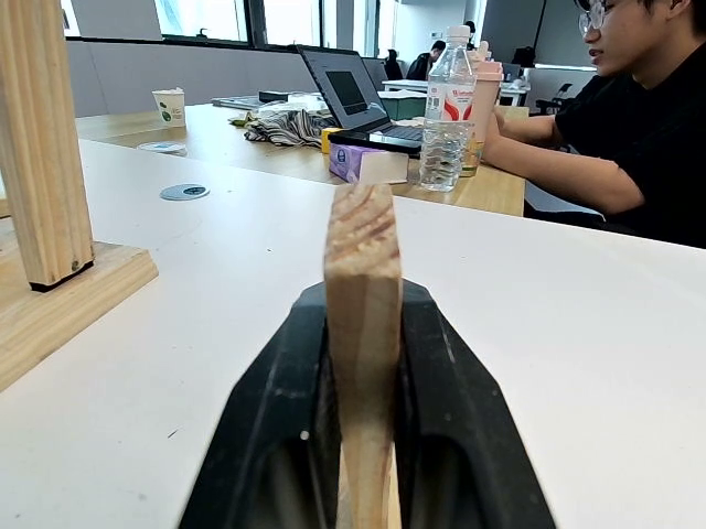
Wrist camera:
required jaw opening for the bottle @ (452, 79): 6.3 centimetres
